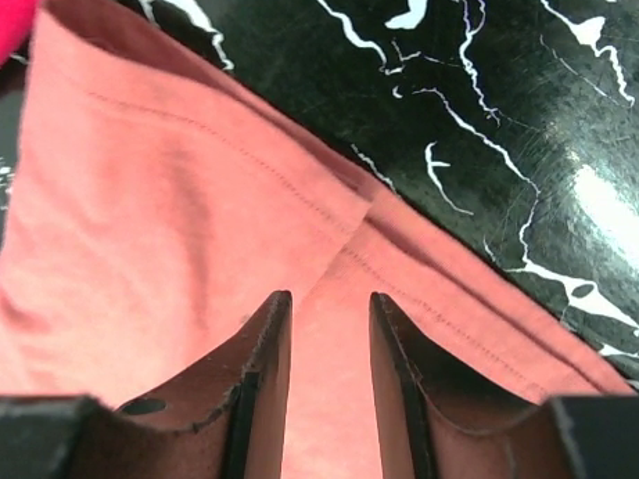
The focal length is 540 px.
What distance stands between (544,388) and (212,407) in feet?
0.505

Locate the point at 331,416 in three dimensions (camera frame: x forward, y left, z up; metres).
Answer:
(0.232, -0.005, -0.075)

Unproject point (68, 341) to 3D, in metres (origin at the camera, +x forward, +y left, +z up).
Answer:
(0.245, 0.112, -0.045)

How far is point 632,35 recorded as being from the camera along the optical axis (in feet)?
0.476

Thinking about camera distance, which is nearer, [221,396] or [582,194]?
[221,396]

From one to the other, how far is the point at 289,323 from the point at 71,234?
0.114 meters

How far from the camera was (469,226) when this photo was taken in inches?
7.13

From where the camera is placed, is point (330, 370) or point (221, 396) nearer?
point (221, 396)

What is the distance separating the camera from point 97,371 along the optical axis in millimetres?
250

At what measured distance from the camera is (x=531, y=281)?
182 mm

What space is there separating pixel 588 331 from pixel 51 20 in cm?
20.2

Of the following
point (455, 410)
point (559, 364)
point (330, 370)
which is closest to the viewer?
point (455, 410)

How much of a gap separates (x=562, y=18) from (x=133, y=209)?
0.496 ft

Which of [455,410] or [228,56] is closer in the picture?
[455,410]

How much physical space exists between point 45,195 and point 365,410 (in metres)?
0.150

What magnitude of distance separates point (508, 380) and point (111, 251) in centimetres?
15.5

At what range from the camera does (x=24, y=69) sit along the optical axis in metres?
0.210

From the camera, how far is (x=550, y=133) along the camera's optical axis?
0.162 metres

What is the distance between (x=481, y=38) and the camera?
0.515 ft

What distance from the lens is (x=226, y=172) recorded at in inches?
7.56

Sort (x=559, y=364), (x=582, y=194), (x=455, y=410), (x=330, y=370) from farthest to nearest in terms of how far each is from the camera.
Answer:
1. (x=330, y=370)
2. (x=559, y=364)
3. (x=582, y=194)
4. (x=455, y=410)

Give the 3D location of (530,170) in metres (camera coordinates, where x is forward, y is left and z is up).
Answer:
(0.168, -0.066, 0.022)

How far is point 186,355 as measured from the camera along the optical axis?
235 millimetres
